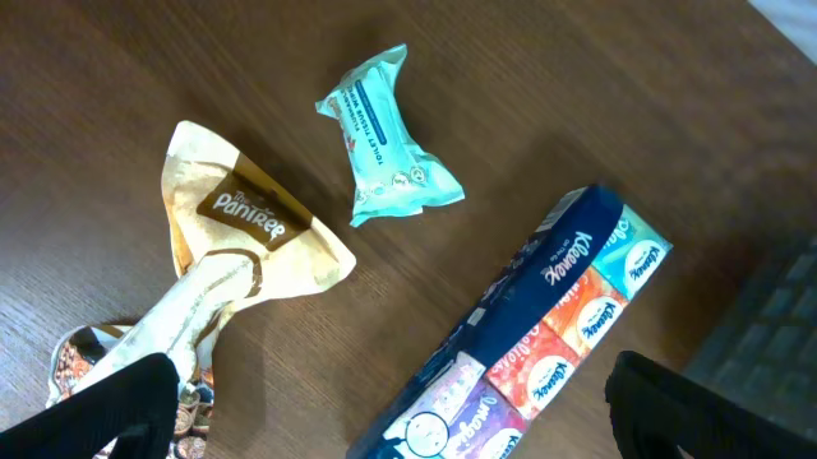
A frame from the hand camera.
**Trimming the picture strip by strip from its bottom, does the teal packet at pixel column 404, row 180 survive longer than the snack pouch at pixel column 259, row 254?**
Yes.

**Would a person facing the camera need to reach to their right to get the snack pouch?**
Yes.

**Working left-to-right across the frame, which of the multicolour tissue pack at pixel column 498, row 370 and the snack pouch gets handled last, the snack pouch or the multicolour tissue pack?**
The multicolour tissue pack.

